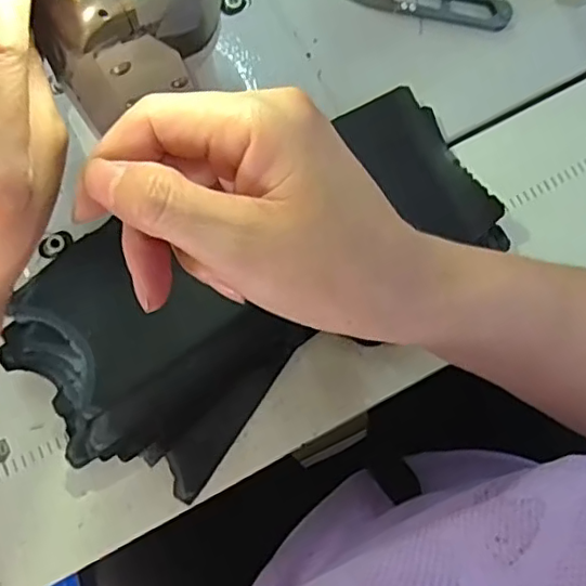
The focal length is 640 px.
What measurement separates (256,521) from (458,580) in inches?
12.93

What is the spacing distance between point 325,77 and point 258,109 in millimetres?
206

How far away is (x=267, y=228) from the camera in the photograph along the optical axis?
0.19 metres

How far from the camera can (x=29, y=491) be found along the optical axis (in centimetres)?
35.2

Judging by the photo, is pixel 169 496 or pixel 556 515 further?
pixel 169 496

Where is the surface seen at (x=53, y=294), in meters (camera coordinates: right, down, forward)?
(-0.125, 0.000, 0.335)

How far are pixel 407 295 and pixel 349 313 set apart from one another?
21 millimetres

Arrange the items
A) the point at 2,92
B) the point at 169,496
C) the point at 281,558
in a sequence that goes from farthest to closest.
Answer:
1. the point at 281,558
2. the point at 169,496
3. the point at 2,92

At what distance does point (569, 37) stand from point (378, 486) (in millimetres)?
315

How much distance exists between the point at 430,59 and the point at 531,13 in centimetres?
7.1

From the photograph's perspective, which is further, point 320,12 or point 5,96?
point 320,12

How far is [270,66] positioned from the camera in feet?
1.23

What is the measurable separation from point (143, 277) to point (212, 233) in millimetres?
40

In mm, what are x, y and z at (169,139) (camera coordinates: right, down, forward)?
(-39, -49, 199)

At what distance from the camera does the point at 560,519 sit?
0.21 meters

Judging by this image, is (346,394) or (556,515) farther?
(346,394)

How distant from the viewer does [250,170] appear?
0.637 feet

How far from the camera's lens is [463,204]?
1.146 ft

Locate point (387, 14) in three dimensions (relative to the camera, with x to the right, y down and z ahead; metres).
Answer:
(0.058, -0.172, 0.383)

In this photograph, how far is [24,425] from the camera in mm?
357

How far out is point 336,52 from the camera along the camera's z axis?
380 millimetres

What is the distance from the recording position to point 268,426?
35.7 centimetres

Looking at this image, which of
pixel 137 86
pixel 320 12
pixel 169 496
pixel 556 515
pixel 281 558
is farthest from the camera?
pixel 281 558
